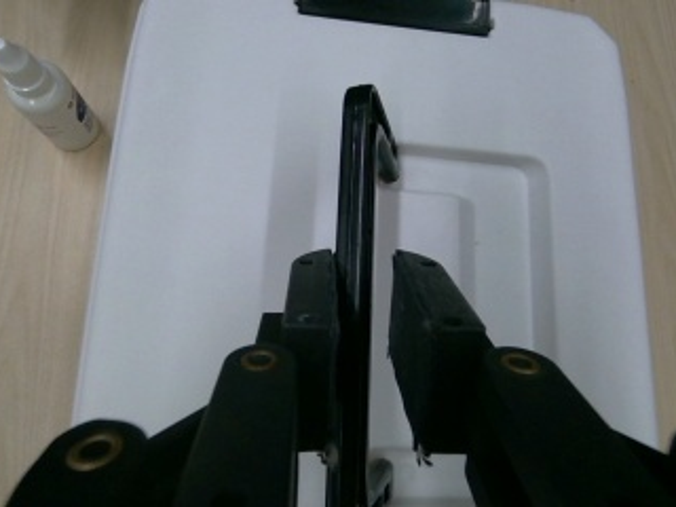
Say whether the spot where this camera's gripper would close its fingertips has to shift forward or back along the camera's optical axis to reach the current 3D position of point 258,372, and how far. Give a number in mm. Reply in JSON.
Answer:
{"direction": "back", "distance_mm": 45}

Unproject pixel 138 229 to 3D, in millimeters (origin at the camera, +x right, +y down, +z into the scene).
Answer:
(-61, -7, 138)

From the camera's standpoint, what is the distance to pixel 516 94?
0.537ft

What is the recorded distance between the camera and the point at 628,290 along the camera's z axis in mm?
156

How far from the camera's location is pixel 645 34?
366 mm

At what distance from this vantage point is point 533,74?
0.544 ft

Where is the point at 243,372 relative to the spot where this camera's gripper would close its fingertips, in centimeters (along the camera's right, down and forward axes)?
(-1.7, 1.1, -4.5)

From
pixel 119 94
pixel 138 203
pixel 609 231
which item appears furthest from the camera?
pixel 119 94

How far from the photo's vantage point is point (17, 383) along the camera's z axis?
24.8 centimetres

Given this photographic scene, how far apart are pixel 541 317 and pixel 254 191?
0.336 ft

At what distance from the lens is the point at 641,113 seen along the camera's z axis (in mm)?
351

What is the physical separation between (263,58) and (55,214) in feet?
0.62

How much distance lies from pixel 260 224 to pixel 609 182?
0.12 m

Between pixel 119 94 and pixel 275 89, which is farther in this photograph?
pixel 119 94

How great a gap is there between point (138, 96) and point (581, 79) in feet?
0.51

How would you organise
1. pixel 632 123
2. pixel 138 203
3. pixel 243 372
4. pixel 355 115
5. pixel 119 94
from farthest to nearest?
1. pixel 632 123
2. pixel 119 94
3. pixel 138 203
4. pixel 355 115
5. pixel 243 372

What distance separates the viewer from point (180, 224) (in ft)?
0.46

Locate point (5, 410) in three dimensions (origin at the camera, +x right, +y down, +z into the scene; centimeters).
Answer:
(-18.5, 8.8, 24.5)

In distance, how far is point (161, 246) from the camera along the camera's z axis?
13.8 cm

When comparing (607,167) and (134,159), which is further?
(607,167)

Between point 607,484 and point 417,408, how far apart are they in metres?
0.03

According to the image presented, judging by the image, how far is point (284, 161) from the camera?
0.15 metres

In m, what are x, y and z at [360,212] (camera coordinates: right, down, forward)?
(0.005, -0.009, 0.098)

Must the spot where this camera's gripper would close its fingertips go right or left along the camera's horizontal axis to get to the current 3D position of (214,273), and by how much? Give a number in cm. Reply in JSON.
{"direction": "left", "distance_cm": 4.1}

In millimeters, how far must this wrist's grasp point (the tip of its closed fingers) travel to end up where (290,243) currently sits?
36

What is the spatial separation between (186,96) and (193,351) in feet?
0.27

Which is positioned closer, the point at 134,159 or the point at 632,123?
the point at 134,159
